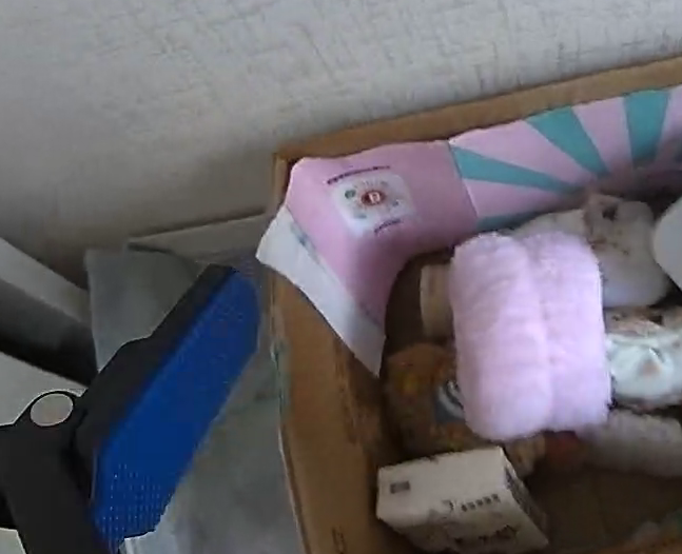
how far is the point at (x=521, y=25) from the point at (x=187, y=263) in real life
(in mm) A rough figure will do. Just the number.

213

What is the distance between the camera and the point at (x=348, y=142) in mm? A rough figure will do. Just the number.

232

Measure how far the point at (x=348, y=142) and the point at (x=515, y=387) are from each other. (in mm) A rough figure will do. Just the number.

104

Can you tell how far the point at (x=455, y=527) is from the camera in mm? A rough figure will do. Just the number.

226

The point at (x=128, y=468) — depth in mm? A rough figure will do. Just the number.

81

